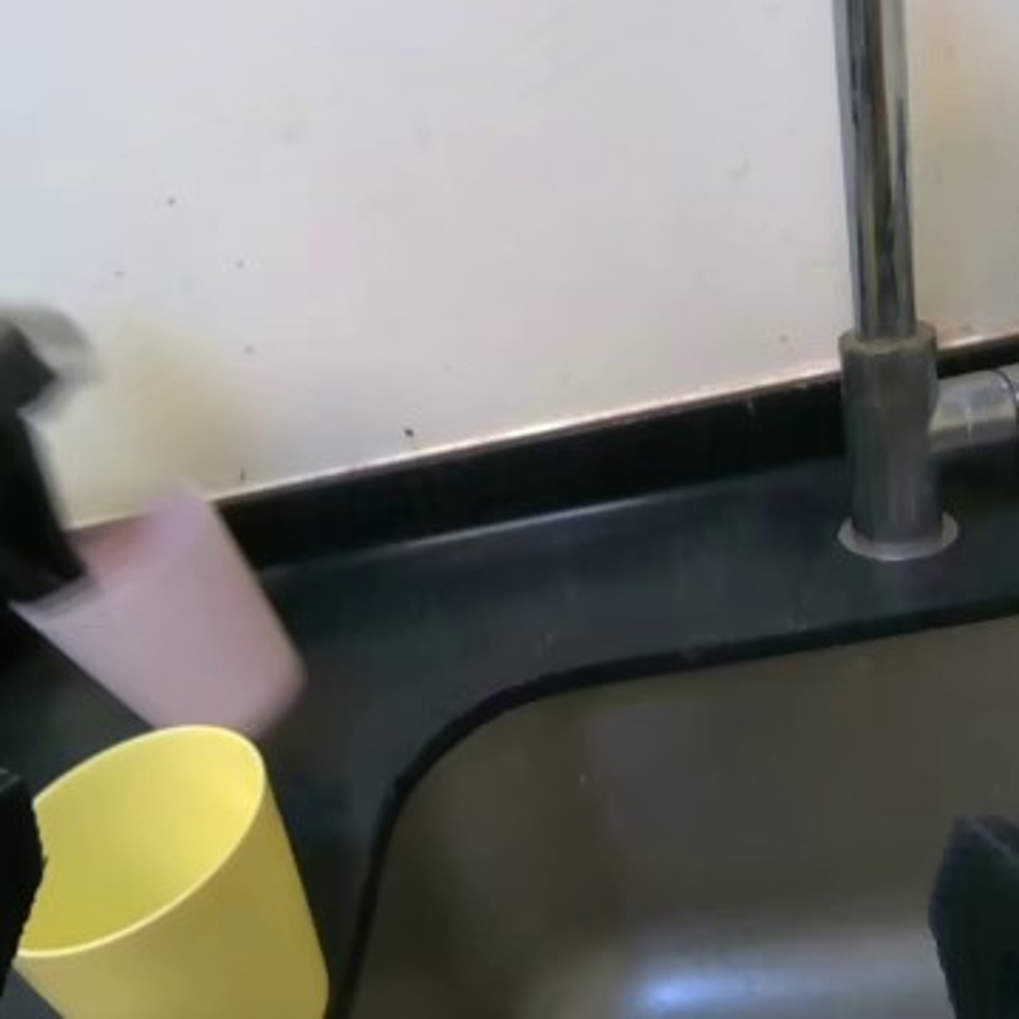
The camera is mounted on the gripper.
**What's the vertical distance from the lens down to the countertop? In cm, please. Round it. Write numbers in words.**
Twenty-three centimetres

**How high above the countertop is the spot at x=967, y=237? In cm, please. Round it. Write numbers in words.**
Nine centimetres

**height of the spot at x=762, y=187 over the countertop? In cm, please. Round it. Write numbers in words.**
Fourteen centimetres

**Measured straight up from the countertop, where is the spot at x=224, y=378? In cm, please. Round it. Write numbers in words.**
Ten centimetres

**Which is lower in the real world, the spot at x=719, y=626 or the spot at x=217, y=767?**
The spot at x=719, y=626

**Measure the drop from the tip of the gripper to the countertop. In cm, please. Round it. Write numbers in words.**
Sixteen centimetres

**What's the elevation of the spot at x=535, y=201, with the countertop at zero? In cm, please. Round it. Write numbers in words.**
Fifteen centimetres

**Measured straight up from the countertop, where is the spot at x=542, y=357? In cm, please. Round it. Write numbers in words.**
Eight centimetres

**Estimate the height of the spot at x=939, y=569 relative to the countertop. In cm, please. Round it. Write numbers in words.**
Zero centimetres

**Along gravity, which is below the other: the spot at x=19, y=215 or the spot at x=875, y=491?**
The spot at x=875, y=491

